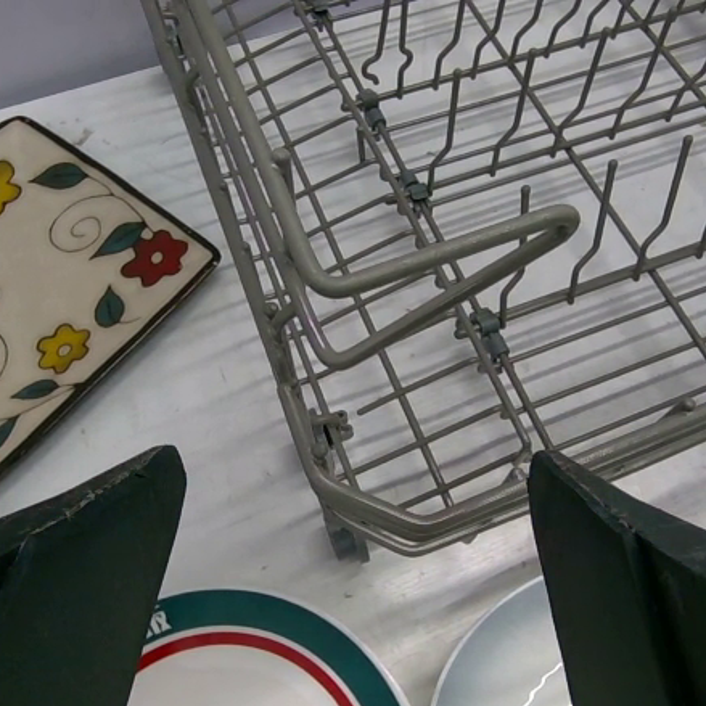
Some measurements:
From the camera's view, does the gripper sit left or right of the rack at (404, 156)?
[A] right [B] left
B
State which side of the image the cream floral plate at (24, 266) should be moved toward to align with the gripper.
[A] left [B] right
B
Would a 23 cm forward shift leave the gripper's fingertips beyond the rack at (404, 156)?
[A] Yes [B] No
B
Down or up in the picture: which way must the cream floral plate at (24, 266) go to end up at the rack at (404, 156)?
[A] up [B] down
A
